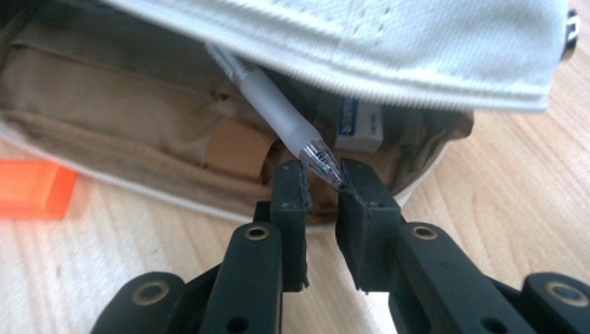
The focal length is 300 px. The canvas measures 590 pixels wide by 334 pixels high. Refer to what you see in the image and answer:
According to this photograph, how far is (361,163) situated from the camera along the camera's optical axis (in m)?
0.098

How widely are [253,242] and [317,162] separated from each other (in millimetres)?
38

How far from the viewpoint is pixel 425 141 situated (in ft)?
0.402

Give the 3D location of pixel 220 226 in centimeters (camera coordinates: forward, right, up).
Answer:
(12.6, -3.1, -2.5)

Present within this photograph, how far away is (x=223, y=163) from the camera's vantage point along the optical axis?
12.5 centimetres

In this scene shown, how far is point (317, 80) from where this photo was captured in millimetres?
70

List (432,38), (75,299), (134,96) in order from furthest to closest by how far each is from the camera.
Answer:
(134,96), (75,299), (432,38)

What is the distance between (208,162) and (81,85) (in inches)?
2.98

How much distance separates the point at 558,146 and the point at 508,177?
1.18 inches

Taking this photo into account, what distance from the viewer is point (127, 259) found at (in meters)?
0.122

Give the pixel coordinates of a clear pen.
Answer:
(281, 114)

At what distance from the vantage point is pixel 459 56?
2.50 inches

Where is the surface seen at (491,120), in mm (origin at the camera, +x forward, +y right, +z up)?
(142, 93, 22)

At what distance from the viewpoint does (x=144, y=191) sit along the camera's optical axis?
0.411 ft

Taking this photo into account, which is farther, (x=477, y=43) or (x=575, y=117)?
(x=575, y=117)

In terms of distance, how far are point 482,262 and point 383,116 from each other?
0.070 meters

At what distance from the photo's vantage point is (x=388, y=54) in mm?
64

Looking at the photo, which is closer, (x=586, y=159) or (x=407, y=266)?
(x=407, y=266)
